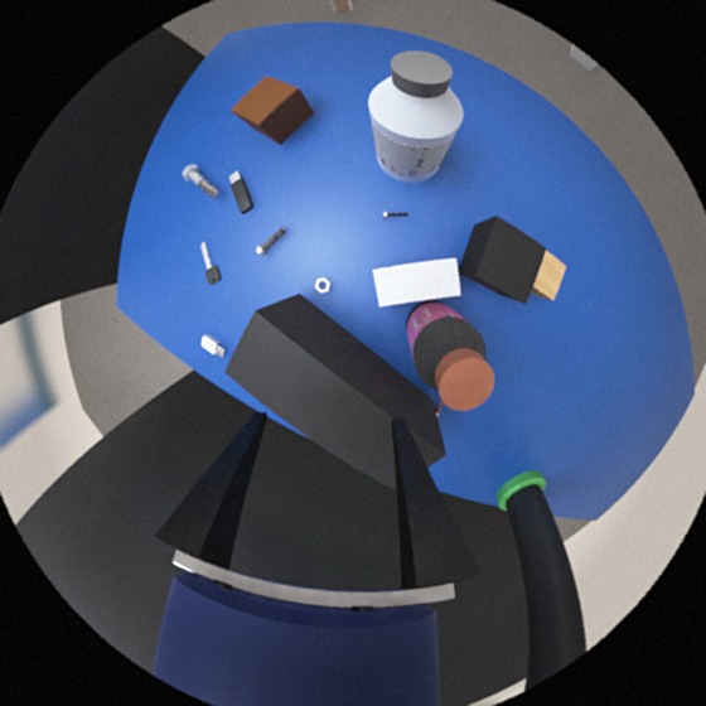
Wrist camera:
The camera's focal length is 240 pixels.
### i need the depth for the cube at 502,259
13.9 centimeters

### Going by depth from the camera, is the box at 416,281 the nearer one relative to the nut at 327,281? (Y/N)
Y

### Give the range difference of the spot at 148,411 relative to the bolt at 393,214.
27.9 centimeters

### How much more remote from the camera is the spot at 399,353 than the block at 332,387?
7.4 centimeters

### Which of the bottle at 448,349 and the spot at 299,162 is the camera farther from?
the spot at 299,162

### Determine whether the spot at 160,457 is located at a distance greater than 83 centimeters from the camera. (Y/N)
N

